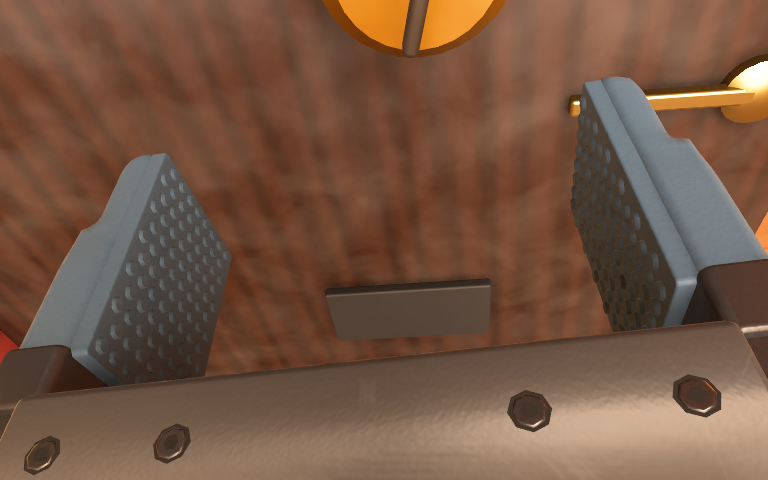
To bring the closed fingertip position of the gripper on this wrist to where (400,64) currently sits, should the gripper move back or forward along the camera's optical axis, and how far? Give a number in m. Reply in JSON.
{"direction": "forward", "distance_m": 0.137}

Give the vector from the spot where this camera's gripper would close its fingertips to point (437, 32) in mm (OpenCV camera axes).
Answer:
(19, -56, 53)

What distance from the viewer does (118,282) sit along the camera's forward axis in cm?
9.9

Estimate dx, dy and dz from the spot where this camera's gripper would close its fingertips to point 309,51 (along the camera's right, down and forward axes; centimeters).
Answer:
(-3.5, -7.7, 13.2)

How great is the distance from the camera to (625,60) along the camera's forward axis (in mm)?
266

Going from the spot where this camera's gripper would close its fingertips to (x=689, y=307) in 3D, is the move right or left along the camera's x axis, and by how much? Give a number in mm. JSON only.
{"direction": "right", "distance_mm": 46}

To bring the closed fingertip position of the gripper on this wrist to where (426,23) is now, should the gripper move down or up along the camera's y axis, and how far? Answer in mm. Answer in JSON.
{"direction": "up", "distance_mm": 58}

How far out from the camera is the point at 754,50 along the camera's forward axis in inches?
10.29

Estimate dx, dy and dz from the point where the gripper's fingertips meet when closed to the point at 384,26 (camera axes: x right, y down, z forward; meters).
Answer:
(0.001, -0.058, 0.051)

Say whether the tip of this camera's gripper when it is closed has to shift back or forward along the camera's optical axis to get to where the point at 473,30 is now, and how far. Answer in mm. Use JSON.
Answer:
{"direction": "forward", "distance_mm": 55}

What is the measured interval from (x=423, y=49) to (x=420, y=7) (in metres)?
0.037

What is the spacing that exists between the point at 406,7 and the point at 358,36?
21 mm

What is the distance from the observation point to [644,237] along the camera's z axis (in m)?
0.087

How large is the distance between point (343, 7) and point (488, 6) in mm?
47

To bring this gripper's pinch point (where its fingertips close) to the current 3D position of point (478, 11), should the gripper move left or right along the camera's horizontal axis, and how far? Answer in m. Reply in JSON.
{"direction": "right", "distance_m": 0.032}

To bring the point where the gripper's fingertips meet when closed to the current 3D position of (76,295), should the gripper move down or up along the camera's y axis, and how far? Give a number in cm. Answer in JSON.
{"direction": "down", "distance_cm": 2.4}

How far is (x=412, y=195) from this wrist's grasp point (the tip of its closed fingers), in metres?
0.201

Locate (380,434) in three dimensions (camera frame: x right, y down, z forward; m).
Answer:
(0.000, 0.022, 0.062)

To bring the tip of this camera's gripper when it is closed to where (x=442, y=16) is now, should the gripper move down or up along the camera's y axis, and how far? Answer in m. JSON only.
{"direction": "up", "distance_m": 0.060}

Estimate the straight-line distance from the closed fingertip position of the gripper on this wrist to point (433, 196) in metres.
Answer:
0.203
